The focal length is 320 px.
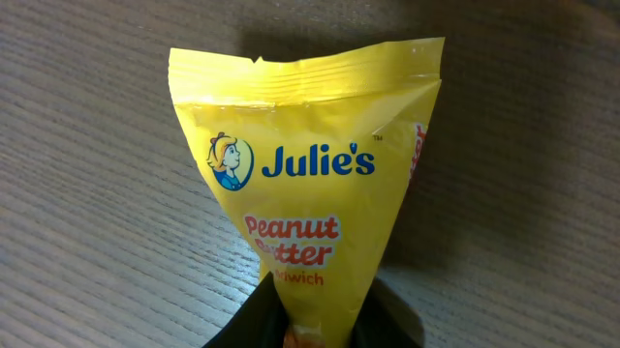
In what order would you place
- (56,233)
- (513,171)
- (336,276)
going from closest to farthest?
1. (336,276)
2. (513,171)
3. (56,233)

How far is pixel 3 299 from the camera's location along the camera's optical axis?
12.6 centimetres

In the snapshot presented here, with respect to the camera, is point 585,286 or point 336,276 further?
point 585,286

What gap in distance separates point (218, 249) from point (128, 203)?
0.123 ft

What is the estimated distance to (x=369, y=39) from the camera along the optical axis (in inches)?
3.80

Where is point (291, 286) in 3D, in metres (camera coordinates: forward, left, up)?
(0.070, 0.005, -0.025)

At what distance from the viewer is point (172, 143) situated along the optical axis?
10.9 centimetres

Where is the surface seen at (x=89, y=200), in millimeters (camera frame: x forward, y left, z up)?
(116, 83, -10)

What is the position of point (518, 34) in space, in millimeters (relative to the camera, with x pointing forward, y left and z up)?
(91, -60, 41)

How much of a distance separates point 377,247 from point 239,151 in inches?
1.59

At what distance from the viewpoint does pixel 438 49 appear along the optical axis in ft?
0.289

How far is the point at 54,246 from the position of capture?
12.0 centimetres

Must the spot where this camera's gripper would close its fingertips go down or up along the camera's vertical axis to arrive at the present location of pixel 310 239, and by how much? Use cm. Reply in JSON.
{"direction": "up", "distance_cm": 1.9}

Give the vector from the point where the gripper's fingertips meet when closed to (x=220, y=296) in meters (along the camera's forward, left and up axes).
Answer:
(0.018, 0.032, -0.011)

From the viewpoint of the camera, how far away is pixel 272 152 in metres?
0.076

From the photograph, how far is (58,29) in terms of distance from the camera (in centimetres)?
10.9

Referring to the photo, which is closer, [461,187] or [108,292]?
[461,187]

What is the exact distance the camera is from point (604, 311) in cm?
9.8

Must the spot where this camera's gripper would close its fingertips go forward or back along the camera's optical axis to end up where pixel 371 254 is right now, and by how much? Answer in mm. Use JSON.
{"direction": "back", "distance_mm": 23}

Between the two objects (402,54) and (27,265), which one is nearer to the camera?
(402,54)

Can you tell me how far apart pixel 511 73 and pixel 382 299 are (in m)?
0.082

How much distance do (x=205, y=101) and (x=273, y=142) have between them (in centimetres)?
2.9

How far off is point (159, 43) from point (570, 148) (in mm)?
134

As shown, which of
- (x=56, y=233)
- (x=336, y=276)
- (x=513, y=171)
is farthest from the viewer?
(x=56, y=233)

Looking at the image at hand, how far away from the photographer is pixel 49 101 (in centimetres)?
11.3

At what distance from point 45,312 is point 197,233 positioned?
2.96 inches

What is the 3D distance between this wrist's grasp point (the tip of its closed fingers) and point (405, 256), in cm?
3.3
